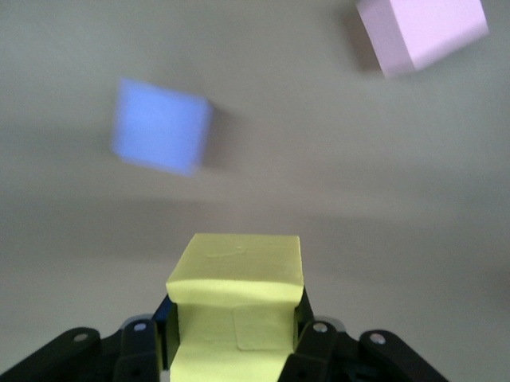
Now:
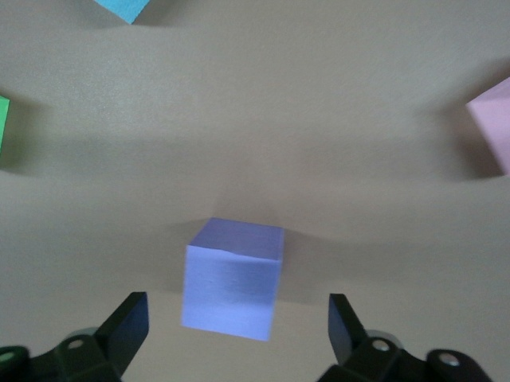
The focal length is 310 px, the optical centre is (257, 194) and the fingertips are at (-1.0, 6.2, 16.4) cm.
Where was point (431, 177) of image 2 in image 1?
[328, 65]
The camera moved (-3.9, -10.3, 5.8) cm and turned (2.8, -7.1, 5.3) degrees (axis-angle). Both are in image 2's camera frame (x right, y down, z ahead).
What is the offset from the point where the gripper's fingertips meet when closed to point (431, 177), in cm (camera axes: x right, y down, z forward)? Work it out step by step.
Match in image 1: (328, 65)
Lens distortion: small
With the camera's turn undone = (328, 65) rotated by (-2.8, 7.1, -5.3) degrees = (356, 71)
Disparity in y = 71 − 177 = -106 px
Pixels from centre = 71 − 194 = -123 px
Depth = (focal length × move down − pixels from centre × move ahead) ÷ disparity = (310 × (-10.3) − (-123) × 5.8) ÷ (-106) = (-3193 − (-713.4)) ÷ (-106) = -2479.6 ÷ (-106) = 23.4 cm
Right of the camera ≈ 13.3 cm
Down from the camera ≈ -1.3 cm
Offset = (right, down, depth) − fingertips = (13.3, -1.3, 23.4) − (-1.0, 6.2, 16.4) = (14.3, -7.5, 7.0) cm
Between the fingers? no
